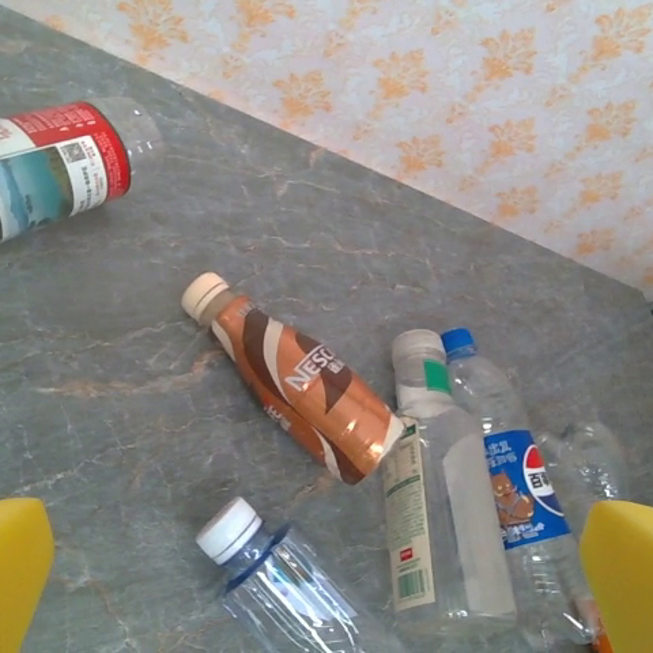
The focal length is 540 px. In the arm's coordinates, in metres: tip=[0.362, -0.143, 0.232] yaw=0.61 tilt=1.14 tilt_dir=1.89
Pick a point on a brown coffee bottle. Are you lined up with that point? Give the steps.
Brown coffee bottle: pixel (295, 395)
Going straight down, the gripper lands at: (74, 630)
Error right in the picture ≈ 0.088 m
Error up in the picture ≈ 0.125 m
Picture right, in the arm's axes = (cos(yaw), sin(yaw)) = (cos(0.61), sin(0.61)) = (0.820, 0.573)
Picture up, in the arm's axes = (-sin(yaw), cos(yaw)) = (-0.573, 0.820)
Move = error right × picture right + error up × picture up = 0.088 × (0.820, 0.573) + 0.125 × (-0.573, 0.820) = (0.001, 0.153) m
New position = tip + move = (0.362, -0.143) + (0.001, 0.153) = (0.363, 0.010) m
Distance to move = √(0.001² + 0.153²) = 0.153 m
Lined up (within 0.02 m)? 0.153 ≥ 0.02, so no
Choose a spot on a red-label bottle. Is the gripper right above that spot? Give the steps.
Red-label bottle: pixel (31, 170)
Going straight down, the gripper lands at: (74, 630)
Error right in the picture ≈ -0.086 m
Error up in the picture ≈ 0.214 m
Picture right, in the arm's axes = (cos(yaw), sin(yaw)) = (cos(0.61), sin(0.61)) = (0.820, 0.573)
Picture up, in the arm's axes = (-sin(yaw), cos(yaw)) = (-0.573, 0.820)
Move = error right × picture right + error up × picture up = -0.086 × (0.820, 0.573) + 0.214 × (-0.573, 0.820) = (-0.193, 0.126) m
New position = tip + move = (0.362, -0.143) + (-0.193, 0.126) = (0.169, -0.017) m
Distance to move = √((-0.193)² + 0.126²) = 0.230 m
Lined up (within 0.02 m)? 0.230 ≥ 0.02, so no
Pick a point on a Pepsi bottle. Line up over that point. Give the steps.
Pepsi bottle: pixel (509, 476)
Going straight down, the gripper lands at: (74, 630)
Error right in the picture ≈ 0.257 m
Error up in the picture ≈ 0.104 m
Picture right, in the arm's axes = (cos(yaw), sin(yaw)) = (cos(0.61), sin(0.61)) = (0.820, 0.573)
Picture up, in the arm's axes = (-sin(yaw), cos(yaw)) = (-0.573, 0.820)
Move = error right × picture right + error up × picture up = 0.257 × (0.820, 0.573) + 0.104 × (-0.573, 0.820) = (0.151, 0.233) m
New position = tip + move = (0.362, -0.143) + (0.151, 0.233) = (0.513, 0.090) m
Distance to move = √(0.151² + 0.233²) = 0.278 m
Lined up to begin with (within 0.02 m)? 0.278 ≥ 0.02, so no
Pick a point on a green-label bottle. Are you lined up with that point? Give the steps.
Green-label bottle: pixel (425, 516)
Going straight down, the gripper lands at: (74, 630)
Error right in the picture ≈ 0.173 m
Error up in the picture ≈ 0.064 m
Picture right, in the arm's axes = (cos(yaw), sin(yaw)) = (cos(0.61), sin(0.61)) = (0.820, 0.573)
Picture up, in the arm's axes = (-sin(yaw), cos(yaw)) = (-0.573, 0.820)
Move = error right × picture right + error up × picture up = 0.173 × (0.820, 0.573) + 0.064 × (-0.573, 0.820) = (0.105, 0.152) m
New position = tip + move = (0.362, -0.143) + (0.105, 0.152) = (0.467, 0.009) m
Distance to move = √(0.105² + 0.152²) = 0.185 m
Lined up (within 0.02 m)? 0.185 ≥ 0.02, so no
